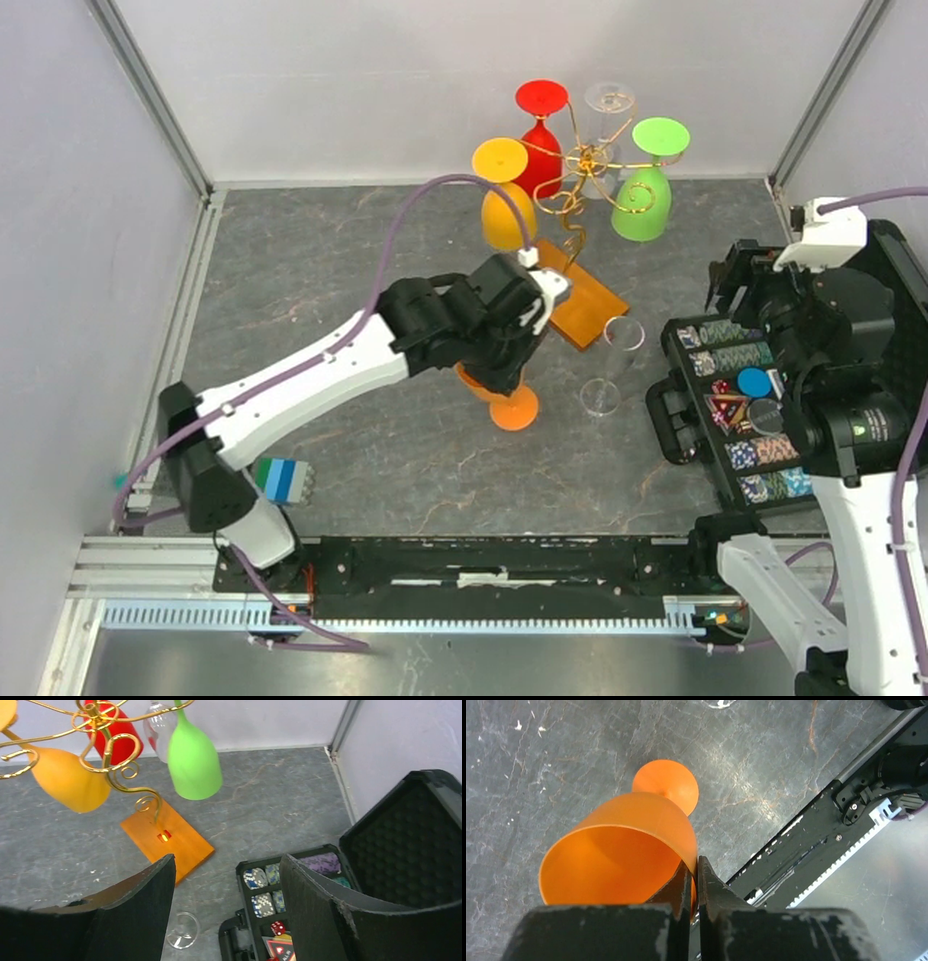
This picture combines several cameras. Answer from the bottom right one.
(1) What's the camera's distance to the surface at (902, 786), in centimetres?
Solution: approx. 33.3 centimetres
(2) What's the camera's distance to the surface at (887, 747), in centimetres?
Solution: approx. 35.4 centimetres
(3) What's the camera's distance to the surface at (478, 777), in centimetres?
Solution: approx. 28.7 centimetres
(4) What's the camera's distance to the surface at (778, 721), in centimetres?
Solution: approx. 32.5 centimetres
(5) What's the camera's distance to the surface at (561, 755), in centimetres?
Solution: approx. 29.4 centimetres
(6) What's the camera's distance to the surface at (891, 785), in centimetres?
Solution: approx. 34.7 centimetres
